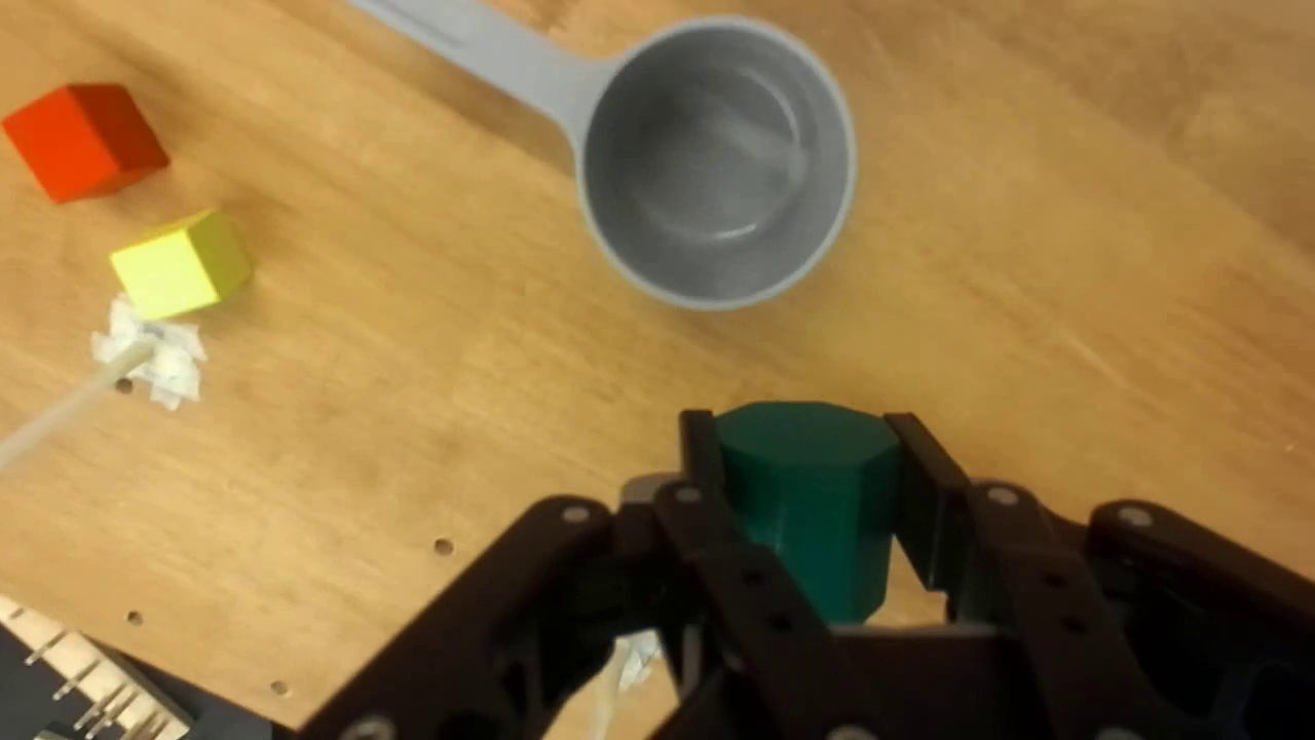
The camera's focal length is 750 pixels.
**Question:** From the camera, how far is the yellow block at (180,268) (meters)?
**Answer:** 0.287 m

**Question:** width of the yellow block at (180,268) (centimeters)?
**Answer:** 3.2 cm

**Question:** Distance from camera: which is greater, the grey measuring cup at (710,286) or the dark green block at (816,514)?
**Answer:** the grey measuring cup

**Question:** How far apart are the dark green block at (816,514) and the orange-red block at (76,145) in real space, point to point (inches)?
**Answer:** 11.6 in

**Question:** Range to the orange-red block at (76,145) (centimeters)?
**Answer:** 27.2 cm

